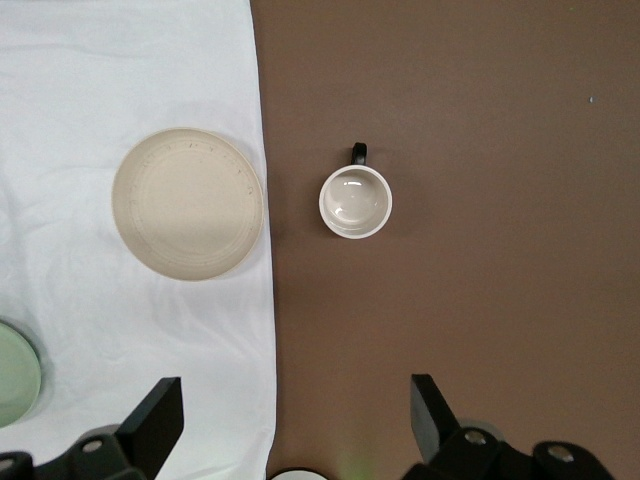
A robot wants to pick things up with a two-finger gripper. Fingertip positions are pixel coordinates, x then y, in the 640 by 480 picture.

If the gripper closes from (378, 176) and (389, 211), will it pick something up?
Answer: No

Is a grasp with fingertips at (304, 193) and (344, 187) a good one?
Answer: Yes

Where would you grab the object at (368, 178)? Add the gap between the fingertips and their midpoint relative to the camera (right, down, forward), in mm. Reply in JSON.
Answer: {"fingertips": [[366, 201], [401, 187]], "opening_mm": 53, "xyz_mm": [87, -67, 546]}

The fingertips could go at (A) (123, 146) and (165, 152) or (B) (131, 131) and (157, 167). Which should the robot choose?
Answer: B

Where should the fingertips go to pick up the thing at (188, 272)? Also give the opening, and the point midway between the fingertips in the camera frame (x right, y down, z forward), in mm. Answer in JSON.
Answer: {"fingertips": [[113, 171], [138, 189]], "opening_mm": 46, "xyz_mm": [-298, -93, 583]}

